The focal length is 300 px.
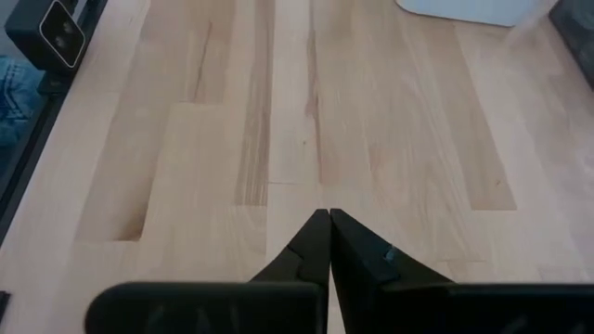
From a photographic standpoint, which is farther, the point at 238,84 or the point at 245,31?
the point at 245,31

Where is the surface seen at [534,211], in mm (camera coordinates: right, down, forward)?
(222, 42, 280)

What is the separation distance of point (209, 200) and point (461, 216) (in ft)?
0.726

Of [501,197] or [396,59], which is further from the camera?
[396,59]

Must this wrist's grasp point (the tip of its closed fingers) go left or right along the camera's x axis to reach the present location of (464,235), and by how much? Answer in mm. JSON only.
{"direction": "right", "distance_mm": 134}

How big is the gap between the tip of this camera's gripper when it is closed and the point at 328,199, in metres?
0.150

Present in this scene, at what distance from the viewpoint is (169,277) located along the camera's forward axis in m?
0.214

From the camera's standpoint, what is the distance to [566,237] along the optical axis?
0.272 meters

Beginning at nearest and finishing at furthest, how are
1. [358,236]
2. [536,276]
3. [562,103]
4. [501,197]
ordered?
1. [358,236]
2. [536,276]
3. [501,197]
4. [562,103]

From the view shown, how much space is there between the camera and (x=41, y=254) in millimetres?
211

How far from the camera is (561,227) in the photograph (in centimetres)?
27.6

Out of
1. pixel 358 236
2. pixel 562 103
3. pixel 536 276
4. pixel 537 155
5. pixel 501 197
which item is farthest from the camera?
pixel 562 103

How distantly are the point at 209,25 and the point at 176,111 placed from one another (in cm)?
12.0

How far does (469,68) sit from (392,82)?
0.363 feet

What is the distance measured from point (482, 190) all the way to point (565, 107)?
0.613 feet

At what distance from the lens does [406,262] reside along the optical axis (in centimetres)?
6.6

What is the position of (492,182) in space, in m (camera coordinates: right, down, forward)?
(0.188, 0.014, 0.289)

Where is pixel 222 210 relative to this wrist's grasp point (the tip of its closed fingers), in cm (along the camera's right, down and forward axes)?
(-7.3, 1.6, 13.2)

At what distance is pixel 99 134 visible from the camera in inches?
10.13

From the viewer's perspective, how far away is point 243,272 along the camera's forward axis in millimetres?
223

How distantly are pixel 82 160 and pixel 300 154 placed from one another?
7.22 inches

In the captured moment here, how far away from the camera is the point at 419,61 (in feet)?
1.157

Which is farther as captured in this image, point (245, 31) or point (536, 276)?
point (245, 31)

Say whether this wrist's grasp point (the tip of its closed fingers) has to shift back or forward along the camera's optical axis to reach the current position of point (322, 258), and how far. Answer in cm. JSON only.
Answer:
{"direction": "back", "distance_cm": 4.1}

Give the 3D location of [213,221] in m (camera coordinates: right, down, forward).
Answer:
(-0.068, 0.043, 0.237)

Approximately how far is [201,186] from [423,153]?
21.0 centimetres

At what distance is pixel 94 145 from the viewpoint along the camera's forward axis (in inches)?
9.94
